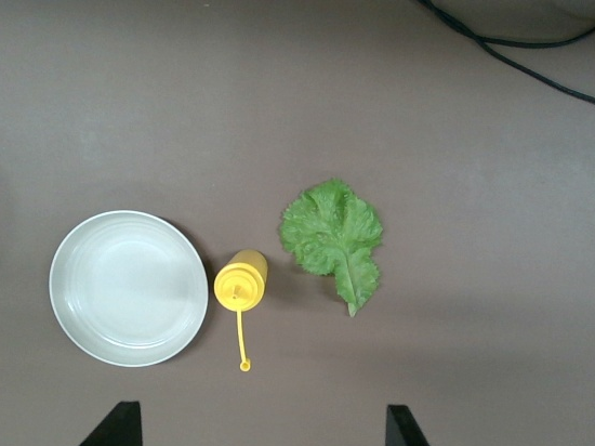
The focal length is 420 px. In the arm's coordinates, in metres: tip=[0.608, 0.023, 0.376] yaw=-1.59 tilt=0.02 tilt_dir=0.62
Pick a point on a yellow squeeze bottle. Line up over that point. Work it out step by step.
Yellow squeeze bottle: pixel (240, 281)
Where the gripper would land: (287, 278)
Error right in the image ≈ -0.039 m
Error up in the image ≈ 0.019 m
Image right, in the arm's axes = (cos(yaw), sin(yaw)) = (cos(-1.59), sin(-1.59)) = (-0.019, -1.000)
Image up, in the arm's axes = (-sin(yaw), cos(yaw)) = (1.000, -0.019)
Move = error right · image right + error up · image up = -0.039 · (-0.019, -1.000) + 0.019 · (1.000, -0.019) = (0.020, 0.039) m
Target = tip + move = (0.608, 0.023) + (0.020, 0.039) = (0.628, 0.062) m
Length of the move = √(0.020² + 0.039²) = 0.044 m
Already lined up (within 0.02 m)? 0.044 ≥ 0.02, so no
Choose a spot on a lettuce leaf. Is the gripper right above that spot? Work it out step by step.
Lettuce leaf: pixel (331, 232)
Where the gripper would land: (287, 278)
Error right in the image ≈ 0.056 m
Error up in the image ≈ 0.060 m
Image right, in the arm's axes = (cos(yaw), sin(yaw)) = (cos(-1.59), sin(-1.59)) = (-0.019, -1.000)
Image up, in the arm's axes = (-sin(yaw), cos(yaw)) = (1.000, -0.019)
Move = error right · image right + error up · image up = 0.056 · (-0.019, -1.000) + 0.060 · (1.000, -0.019) = (0.059, -0.057) m
Target = tip + move = (0.608, 0.023) + (0.059, -0.057) = (0.667, -0.034) m
Length of the move = √(0.059² + (-0.057)²) = 0.082 m
Lined up (within 0.02 m)? 0.082 ≥ 0.02, so no
